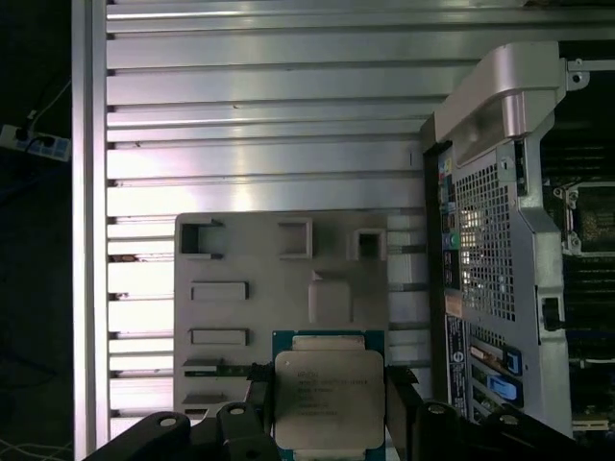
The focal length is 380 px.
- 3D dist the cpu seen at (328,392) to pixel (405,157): 30.9 cm
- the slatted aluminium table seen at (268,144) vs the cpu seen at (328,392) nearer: The cpu
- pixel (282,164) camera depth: 39.9 cm
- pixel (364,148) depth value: 40.0 cm
